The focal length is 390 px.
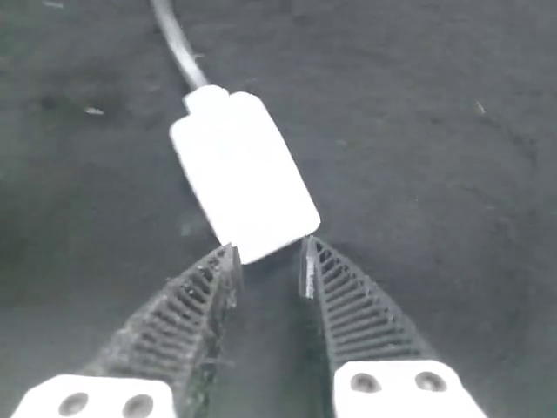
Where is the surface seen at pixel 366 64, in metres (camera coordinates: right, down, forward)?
(0.034, -0.050, 0.143)

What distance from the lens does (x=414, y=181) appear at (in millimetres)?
145

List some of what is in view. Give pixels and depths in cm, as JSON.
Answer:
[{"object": "white rectangular connector block", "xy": [244, 174], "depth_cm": 13.7}]

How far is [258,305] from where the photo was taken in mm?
143

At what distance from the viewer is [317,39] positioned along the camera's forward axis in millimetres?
142

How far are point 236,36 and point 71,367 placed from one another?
13.0 centimetres

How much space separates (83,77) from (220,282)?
88 millimetres

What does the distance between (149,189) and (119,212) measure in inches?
0.52

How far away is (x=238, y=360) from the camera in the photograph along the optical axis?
14.3cm

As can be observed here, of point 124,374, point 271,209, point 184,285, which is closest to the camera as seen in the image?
point 124,374

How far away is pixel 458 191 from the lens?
146mm

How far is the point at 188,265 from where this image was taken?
141mm

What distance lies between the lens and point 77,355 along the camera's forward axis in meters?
0.139

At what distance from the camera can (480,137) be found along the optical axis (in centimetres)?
14.6

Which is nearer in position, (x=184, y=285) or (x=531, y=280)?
(x=184, y=285)

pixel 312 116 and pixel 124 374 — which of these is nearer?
pixel 124 374

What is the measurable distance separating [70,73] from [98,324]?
0.289 ft

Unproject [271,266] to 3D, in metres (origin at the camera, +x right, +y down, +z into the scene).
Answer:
(-0.001, 0.022, 0.142)
